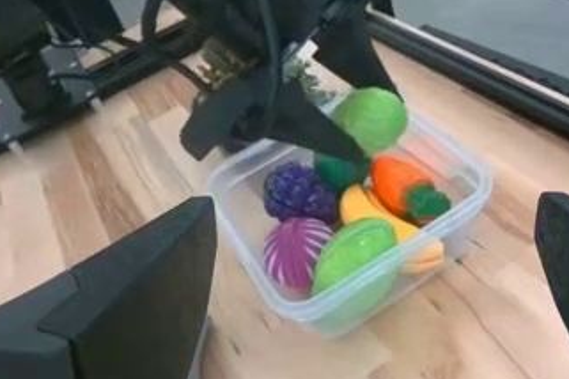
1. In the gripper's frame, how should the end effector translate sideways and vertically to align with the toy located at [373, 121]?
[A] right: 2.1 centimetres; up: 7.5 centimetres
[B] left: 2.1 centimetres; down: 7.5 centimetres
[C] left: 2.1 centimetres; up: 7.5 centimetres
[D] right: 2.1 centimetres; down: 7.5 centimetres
D
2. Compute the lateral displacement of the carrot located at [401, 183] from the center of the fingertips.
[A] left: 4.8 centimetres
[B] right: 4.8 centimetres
B
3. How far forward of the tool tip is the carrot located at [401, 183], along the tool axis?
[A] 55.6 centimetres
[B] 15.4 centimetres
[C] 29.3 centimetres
C
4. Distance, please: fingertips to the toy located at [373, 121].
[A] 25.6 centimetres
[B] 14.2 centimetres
A
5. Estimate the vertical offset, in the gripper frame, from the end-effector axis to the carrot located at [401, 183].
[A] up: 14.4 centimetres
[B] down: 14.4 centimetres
B
